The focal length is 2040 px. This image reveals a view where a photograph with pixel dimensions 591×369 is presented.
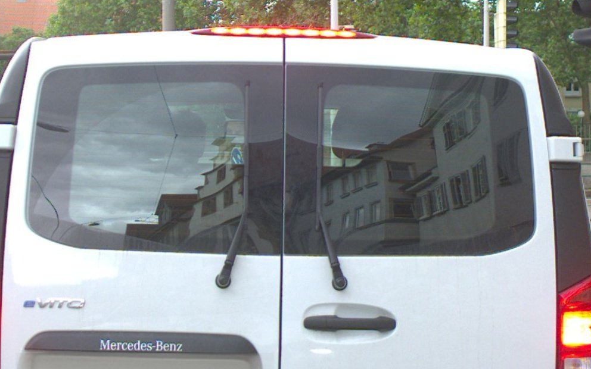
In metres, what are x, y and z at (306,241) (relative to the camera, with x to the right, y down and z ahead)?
(0.03, 0.15, 5.45)

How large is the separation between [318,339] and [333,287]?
0.14 metres

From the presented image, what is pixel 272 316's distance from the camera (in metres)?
5.45

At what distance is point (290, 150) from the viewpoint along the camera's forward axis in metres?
5.37

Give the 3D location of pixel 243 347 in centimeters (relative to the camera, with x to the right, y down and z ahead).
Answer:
(-14, 43, 544)

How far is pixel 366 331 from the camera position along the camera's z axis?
5.45 m

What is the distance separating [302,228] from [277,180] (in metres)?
0.15

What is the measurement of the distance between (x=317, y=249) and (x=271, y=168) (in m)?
0.25

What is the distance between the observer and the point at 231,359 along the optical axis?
5.44 m

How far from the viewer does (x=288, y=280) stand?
543 cm

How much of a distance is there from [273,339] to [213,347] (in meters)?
0.16

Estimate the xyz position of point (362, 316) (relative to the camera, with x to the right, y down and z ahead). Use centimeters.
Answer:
(18, 35, 545)

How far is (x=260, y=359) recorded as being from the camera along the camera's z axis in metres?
5.40

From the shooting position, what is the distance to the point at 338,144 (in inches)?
217

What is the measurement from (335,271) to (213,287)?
33cm

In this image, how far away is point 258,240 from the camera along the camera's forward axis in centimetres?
538

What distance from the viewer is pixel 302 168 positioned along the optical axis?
5442 millimetres
